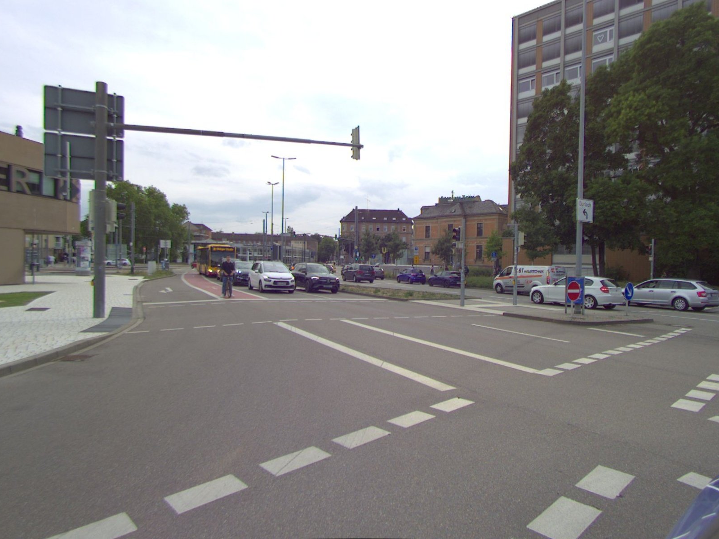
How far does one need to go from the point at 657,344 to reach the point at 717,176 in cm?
3492

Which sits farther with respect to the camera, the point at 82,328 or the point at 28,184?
the point at 28,184

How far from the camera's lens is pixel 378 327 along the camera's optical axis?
34.8ft

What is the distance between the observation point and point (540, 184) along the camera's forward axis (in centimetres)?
3609

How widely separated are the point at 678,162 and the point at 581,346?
28.2 metres

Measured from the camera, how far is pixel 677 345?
9.38m

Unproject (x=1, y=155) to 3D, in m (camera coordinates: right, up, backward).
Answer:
(-18.02, 5.55, -22.54)

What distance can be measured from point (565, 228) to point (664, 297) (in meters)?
14.9

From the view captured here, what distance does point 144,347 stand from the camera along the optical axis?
8.04 m

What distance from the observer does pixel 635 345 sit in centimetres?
916

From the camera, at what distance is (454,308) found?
16858 millimetres

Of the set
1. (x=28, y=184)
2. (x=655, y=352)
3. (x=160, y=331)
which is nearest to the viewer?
(x=655, y=352)

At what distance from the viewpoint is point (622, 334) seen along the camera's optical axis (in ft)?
35.5

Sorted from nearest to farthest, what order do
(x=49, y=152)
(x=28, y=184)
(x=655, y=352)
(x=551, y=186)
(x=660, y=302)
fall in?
(x=655, y=352)
(x=49, y=152)
(x=660, y=302)
(x=28, y=184)
(x=551, y=186)

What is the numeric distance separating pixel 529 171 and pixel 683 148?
10.7m

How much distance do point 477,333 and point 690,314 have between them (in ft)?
41.1

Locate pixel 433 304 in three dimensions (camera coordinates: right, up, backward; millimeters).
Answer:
(3085, -1390, -18465)

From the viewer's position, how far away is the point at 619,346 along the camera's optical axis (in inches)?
347

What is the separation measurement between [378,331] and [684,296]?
711 inches

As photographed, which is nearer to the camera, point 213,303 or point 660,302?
point 213,303

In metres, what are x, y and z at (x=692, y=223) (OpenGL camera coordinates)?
(21.39, 2.88, -28.46)

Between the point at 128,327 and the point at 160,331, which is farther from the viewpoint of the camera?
the point at 128,327

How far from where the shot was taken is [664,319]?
1500cm
